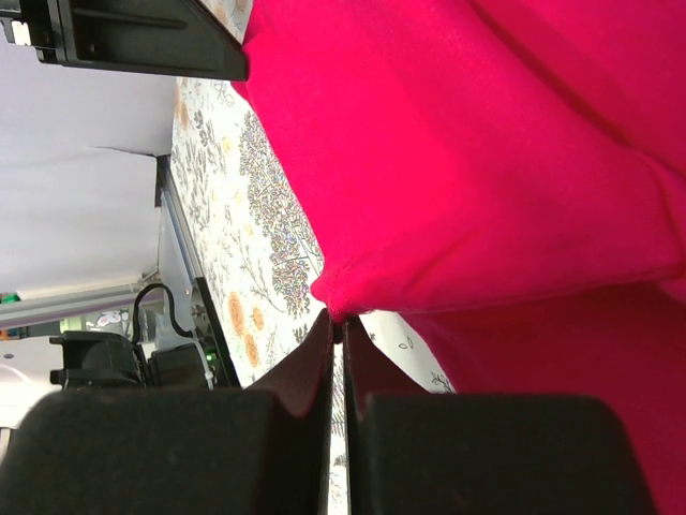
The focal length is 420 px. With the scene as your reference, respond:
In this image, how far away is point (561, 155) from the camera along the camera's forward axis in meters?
0.09

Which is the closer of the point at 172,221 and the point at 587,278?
the point at 587,278

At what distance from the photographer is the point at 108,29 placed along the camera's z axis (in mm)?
200

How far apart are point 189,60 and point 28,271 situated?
56.9 centimetres

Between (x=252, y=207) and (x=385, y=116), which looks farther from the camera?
(x=252, y=207)

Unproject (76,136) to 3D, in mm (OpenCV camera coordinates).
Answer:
(-305, -143, 476)

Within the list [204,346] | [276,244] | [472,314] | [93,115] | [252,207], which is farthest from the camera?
[93,115]

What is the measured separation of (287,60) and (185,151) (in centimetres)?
29.3

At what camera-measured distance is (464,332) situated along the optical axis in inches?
4.99

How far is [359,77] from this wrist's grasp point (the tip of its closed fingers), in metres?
0.09

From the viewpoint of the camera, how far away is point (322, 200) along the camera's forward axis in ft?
0.57

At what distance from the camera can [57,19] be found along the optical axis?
0.618ft

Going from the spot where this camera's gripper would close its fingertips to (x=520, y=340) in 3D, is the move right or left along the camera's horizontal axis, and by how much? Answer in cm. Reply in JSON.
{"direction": "right", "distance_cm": 4.8}

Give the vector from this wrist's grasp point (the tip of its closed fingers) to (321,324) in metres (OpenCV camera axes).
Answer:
(-0.005, -0.001, -0.025)

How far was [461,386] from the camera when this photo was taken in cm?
13.7

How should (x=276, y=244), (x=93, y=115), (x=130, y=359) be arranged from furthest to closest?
1. (x=93, y=115)
2. (x=130, y=359)
3. (x=276, y=244)

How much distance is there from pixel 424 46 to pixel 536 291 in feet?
0.25

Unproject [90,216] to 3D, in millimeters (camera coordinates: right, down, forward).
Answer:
(-350, -64, 578)

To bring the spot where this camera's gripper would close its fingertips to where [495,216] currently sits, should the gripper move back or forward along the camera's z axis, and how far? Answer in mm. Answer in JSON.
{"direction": "back", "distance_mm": 46}

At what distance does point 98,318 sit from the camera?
73.0 centimetres

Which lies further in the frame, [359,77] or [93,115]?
[93,115]

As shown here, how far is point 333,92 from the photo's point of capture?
167 millimetres

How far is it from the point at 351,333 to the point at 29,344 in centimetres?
35.6

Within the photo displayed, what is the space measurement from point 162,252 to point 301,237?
20.06 inches

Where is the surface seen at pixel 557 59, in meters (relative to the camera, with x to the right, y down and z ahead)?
(0.049, -0.046, 0.095)

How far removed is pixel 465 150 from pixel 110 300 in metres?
0.75

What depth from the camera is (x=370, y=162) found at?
149mm
